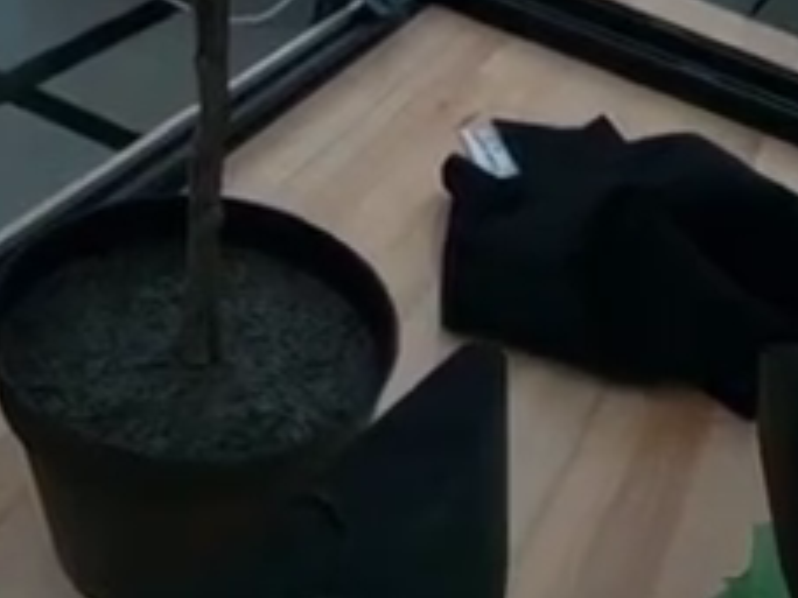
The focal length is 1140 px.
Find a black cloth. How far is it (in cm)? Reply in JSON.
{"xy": [642, 264], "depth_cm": 50.8}
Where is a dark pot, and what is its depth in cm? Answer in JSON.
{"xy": [152, 515], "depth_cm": 31.4}
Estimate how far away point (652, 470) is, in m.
0.475
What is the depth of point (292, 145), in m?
0.620
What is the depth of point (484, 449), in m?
0.086
